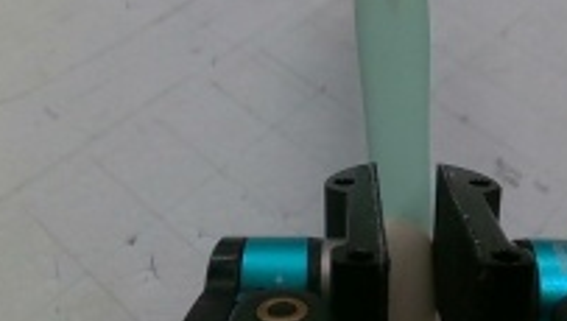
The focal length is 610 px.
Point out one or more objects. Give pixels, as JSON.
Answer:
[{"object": "utensil", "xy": [395, 76]}]

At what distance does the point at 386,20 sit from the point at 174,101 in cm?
6.5

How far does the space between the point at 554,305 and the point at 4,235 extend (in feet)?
0.396

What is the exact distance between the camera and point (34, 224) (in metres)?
0.147

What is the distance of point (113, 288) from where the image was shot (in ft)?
0.446

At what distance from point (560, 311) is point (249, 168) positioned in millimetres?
99

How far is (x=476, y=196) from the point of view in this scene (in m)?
0.092

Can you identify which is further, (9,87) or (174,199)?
(9,87)

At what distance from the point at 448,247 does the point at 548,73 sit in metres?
0.111

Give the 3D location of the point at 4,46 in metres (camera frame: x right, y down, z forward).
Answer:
(-0.079, -0.033, 0.185)

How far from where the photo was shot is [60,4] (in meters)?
0.197

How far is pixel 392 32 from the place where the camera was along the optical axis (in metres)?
0.134

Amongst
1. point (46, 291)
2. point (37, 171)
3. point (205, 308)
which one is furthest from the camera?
point (37, 171)

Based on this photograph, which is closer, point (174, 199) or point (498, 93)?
point (174, 199)

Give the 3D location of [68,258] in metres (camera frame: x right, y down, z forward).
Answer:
(-0.048, 0.022, 0.141)

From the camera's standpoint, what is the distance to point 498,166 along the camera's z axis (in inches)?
6.19

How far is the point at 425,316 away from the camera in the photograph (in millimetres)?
104

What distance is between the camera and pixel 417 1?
14.4 cm
